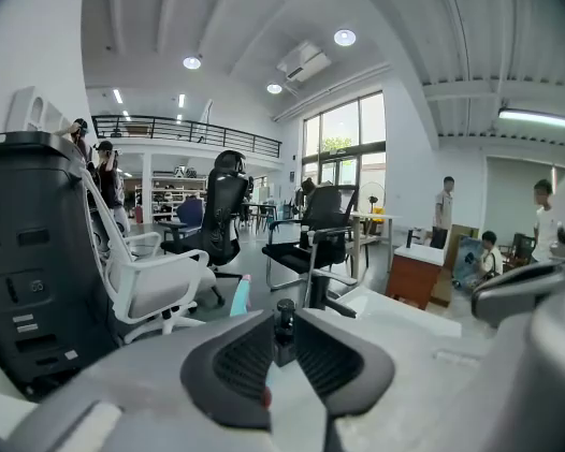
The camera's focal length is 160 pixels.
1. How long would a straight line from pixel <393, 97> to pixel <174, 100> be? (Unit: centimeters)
637 centimeters
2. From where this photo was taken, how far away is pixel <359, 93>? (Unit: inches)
142 inches
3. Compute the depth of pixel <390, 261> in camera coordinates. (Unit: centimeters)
186 centimeters
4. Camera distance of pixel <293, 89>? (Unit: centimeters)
455 centimeters
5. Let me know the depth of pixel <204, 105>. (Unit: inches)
177 inches
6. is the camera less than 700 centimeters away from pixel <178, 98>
yes
